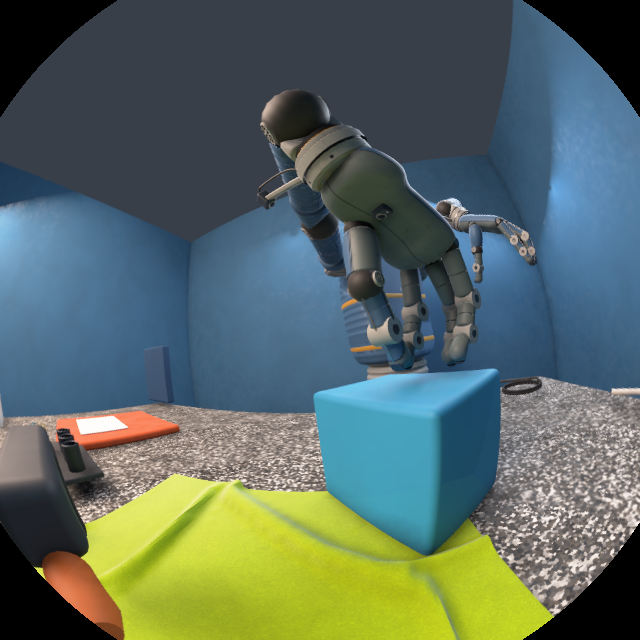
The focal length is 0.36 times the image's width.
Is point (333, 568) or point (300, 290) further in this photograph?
point (300, 290)

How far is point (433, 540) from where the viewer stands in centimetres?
11.1

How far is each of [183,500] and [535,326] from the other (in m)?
2.15

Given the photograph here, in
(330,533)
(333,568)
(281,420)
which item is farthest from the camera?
(281,420)

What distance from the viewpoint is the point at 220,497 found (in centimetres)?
24.8

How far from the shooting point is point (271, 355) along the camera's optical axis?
1.96 meters

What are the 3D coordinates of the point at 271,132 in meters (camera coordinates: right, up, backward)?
(-0.055, 0.211, -0.192)

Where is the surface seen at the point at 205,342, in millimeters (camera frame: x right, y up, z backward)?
(-1247, -245, -2264)

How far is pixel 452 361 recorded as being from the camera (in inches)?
9.91

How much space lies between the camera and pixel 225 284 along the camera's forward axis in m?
2.24

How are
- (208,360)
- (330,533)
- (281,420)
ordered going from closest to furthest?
(330,533) < (281,420) < (208,360)

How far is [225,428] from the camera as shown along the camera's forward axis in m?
0.64

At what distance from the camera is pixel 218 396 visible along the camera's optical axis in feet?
7.01

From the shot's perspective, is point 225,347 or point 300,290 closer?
point 300,290

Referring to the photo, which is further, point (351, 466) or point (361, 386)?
point (361, 386)

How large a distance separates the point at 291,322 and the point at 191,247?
1.84m

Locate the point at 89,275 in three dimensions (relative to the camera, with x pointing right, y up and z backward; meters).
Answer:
(-2.037, 0.393, -1.249)

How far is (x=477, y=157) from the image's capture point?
4.741 ft

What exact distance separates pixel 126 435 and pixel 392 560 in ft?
2.23

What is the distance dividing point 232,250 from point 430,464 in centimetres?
251.4

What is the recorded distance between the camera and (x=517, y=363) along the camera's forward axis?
125.3 centimetres

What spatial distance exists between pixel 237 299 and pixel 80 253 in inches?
66.31

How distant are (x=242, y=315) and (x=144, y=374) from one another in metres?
1.19
